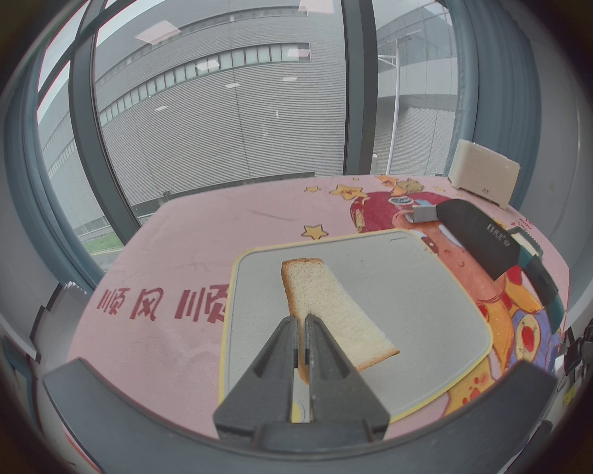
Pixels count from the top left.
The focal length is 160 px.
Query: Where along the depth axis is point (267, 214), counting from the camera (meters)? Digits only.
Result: 0.289
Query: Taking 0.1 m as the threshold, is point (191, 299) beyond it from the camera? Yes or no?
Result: yes
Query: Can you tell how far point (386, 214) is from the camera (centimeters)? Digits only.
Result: 26.7
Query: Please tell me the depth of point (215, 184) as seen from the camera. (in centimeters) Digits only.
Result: 74.2
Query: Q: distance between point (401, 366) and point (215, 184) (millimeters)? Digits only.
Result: 890
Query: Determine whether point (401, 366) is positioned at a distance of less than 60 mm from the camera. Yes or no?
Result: no
